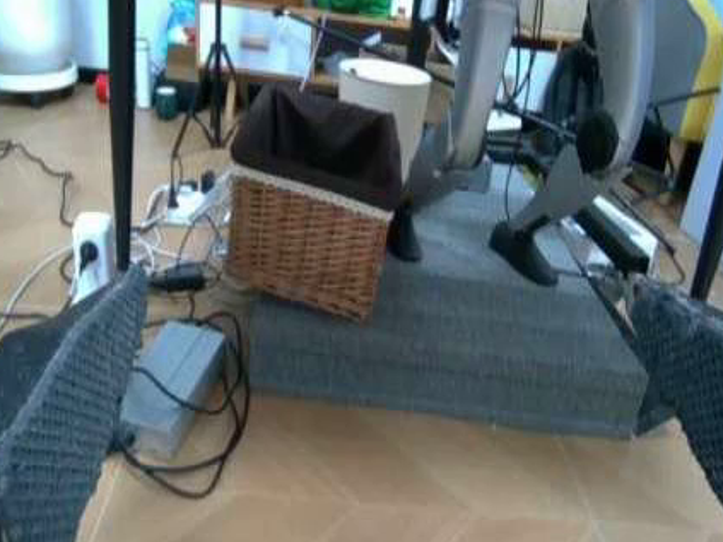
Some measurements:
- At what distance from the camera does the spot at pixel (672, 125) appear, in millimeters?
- 2086 millimeters
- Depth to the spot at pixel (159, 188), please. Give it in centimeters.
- 167.7 centimeters
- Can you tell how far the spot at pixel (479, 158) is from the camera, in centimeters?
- 113.4 centimeters
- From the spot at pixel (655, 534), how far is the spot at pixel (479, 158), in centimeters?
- 59.2 centimeters
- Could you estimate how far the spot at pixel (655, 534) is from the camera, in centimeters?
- 94.6 centimeters
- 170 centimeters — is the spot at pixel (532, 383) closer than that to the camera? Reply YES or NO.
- YES
